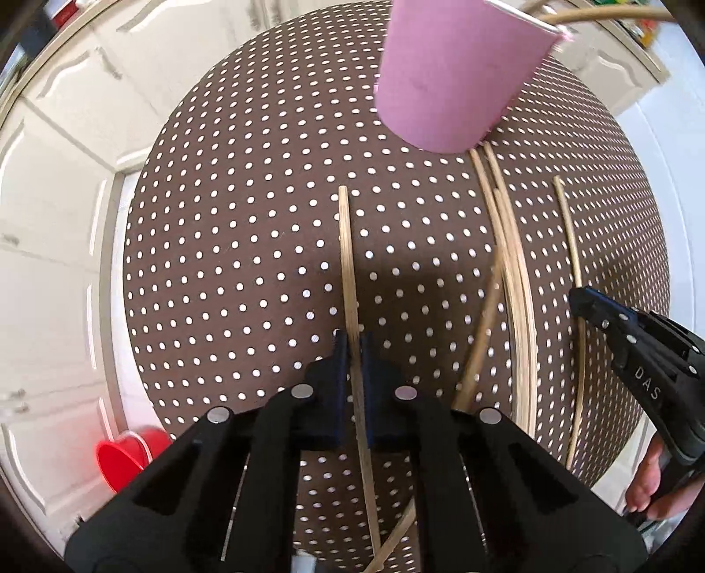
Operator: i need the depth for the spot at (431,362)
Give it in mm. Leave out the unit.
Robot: 131
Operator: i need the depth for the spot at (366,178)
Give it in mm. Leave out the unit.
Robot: 143
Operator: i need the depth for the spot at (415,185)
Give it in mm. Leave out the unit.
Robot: 146
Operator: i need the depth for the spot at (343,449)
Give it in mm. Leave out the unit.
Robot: 122
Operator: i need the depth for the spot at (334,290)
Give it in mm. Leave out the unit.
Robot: 134
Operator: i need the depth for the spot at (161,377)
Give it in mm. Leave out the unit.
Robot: 121
